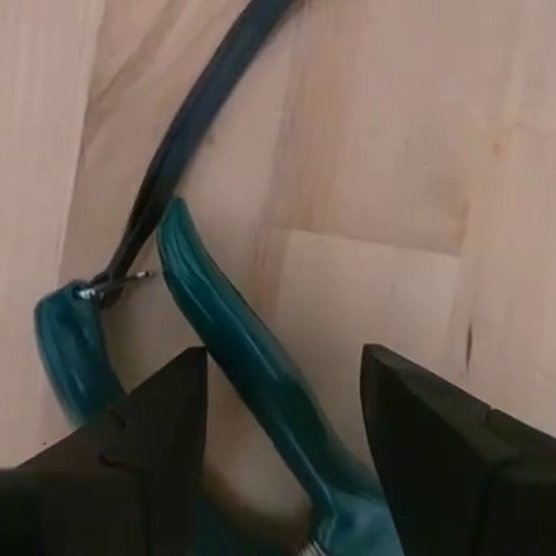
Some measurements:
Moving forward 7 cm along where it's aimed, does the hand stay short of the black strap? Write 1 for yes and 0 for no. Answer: 0
